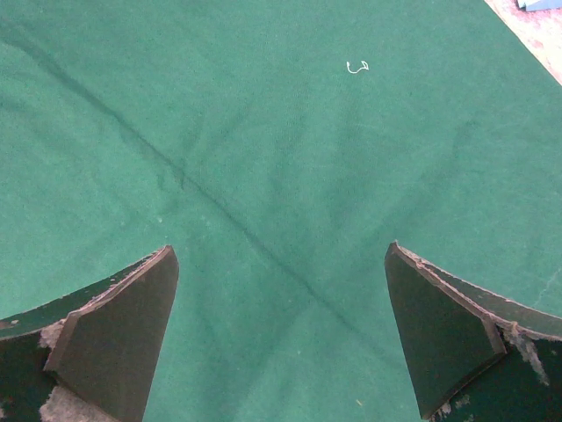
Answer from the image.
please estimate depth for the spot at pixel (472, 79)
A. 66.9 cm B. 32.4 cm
B

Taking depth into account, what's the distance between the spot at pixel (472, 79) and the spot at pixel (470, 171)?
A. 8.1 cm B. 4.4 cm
A

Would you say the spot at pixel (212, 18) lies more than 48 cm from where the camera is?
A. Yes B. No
B

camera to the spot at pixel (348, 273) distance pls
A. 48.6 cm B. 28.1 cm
B

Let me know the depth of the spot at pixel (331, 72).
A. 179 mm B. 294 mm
B

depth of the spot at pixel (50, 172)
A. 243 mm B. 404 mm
A

